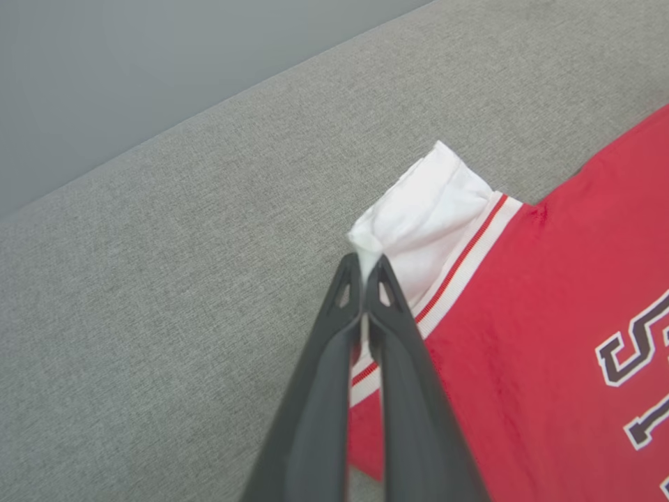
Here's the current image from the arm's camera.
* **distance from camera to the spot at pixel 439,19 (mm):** 273
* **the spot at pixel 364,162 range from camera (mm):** 216
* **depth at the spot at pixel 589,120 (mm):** 223
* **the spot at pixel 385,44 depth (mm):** 263
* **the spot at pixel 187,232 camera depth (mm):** 205
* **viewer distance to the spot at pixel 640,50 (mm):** 252
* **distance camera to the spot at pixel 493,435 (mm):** 153
